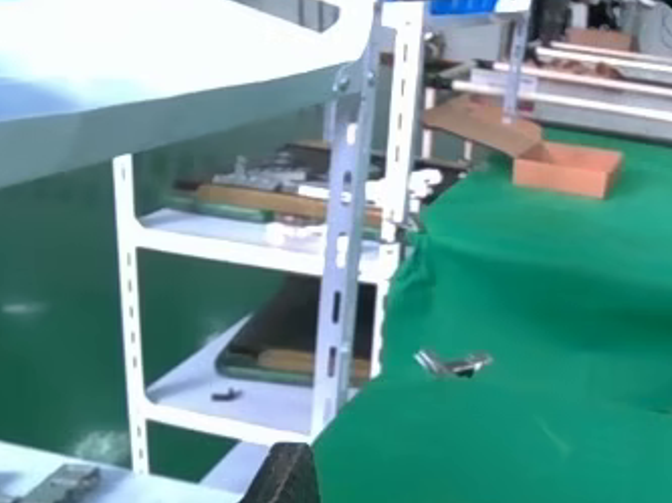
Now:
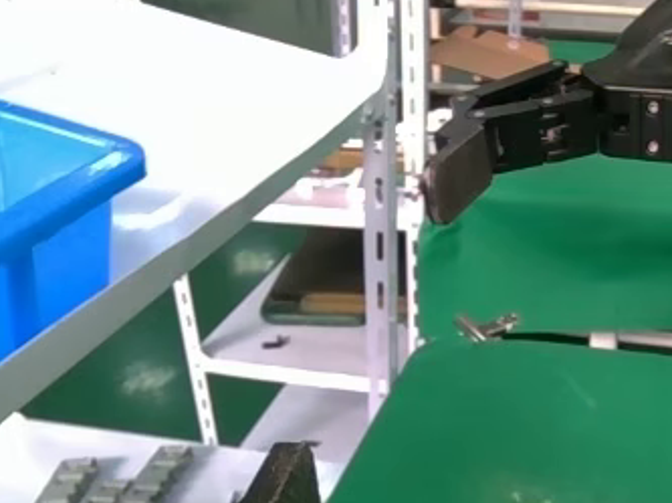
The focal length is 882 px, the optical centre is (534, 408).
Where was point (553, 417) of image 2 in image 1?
[521, 458]
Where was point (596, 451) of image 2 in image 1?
[567, 498]
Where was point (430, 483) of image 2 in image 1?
out of view
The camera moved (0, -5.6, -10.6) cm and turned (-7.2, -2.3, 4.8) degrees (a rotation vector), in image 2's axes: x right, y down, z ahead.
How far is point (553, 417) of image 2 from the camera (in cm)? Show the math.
Same point in image 1: (521, 458)
Lens distortion: small
Without the rotation = (521, 458) rotated by (7.2, 2.3, -4.8) degrees = (556, 347)
Parallax in y = 347 - 417 = -70 px
Pixels from centre = 347 - 408 = -61 px
Depth = (focal length * move down - pixels from centre * move ahead) / parallax = (882 * (-5.6) - (-61) * (-10.6)) / (-70) = (-4939.2 - 646.6) / (-70) = -5585.8 / (-70) = 79.8 cm
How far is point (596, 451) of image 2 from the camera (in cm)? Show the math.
Same point in image 1: (567, 498)
Lens distortion: small
Without the rotation = (567, 498) rotated by (7.2, 2.3, -4.8) degrees = (605, 382)
Parallax in y = 382 - 451 = -69 px
Pixels from centre = 382 - 408 = -26 px
Depth = (focal length * move down - pixels from centre * move ahead) / parallax = (882 * (-5.6) - (-26) * (-10.6)) / (-69) = (-4939.2 - 275.6) / (-69) = -5214.8 / (-69) = 75.6 cm
